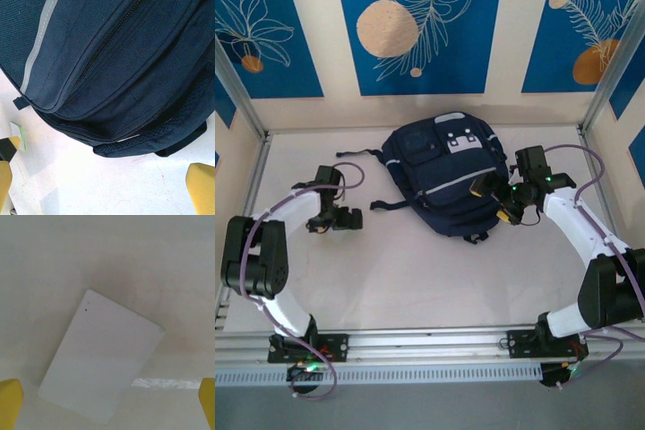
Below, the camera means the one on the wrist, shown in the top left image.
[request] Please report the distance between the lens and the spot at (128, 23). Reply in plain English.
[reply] Looks like 13.1 cm.
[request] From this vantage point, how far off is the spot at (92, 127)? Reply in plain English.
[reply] 20.9 cm or so.
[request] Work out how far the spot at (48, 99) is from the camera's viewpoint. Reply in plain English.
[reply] Roughly 20.2 cm.
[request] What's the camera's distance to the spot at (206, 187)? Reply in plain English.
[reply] That's 8.2 cm.
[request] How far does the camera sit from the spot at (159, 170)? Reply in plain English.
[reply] I'd estimate 24.3 cm.
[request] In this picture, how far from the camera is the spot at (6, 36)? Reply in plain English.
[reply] 20.9 cm, roughly.
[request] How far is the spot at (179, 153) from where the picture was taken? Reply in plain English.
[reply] 22.0 cm.
